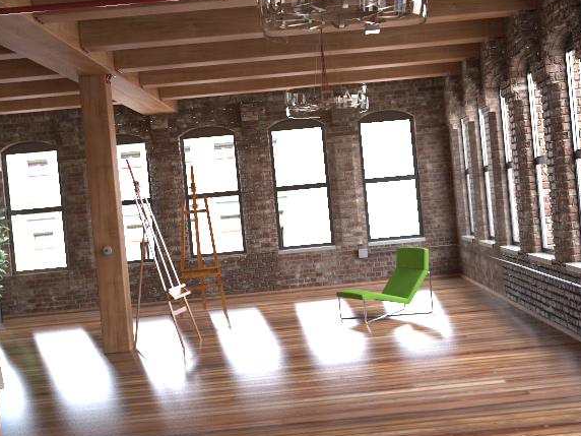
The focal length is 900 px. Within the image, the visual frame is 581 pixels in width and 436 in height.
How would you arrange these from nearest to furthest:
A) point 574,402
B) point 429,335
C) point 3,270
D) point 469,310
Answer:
point 574,402
point 429,335
point 469,310
point 3,270

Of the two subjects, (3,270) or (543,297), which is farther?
(3,270)

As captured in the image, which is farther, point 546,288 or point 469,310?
point 469,310

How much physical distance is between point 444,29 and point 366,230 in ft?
18.1

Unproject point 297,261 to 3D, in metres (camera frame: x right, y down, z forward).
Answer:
(0.11, 0.72, 14.88)

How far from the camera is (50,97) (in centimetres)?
1299

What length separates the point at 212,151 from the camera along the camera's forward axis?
593 inches

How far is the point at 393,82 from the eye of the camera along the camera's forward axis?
14.7m

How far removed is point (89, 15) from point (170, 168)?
7710 millimetres

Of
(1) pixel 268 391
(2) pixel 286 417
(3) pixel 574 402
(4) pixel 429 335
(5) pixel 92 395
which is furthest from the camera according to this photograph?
(4) pixel 429 335

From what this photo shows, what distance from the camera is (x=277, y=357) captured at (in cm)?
882

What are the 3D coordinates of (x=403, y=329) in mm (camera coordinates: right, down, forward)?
(1231, 1212, 9739)

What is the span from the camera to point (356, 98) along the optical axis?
27.2 ft

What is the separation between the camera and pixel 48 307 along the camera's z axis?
15.0 meters

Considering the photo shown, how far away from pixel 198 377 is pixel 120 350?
86.3 inches

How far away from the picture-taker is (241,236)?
49.4ft

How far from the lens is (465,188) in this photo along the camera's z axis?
1426 centimetres

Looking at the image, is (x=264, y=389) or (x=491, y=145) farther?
(x=491, y=145)

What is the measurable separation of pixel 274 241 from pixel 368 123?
2508mm

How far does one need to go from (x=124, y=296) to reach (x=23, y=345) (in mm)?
2179

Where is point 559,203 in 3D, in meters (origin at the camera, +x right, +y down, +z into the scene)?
(2.57, -0.14, 8.49)

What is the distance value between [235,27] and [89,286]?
299 inches

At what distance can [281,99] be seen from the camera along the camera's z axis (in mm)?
14785
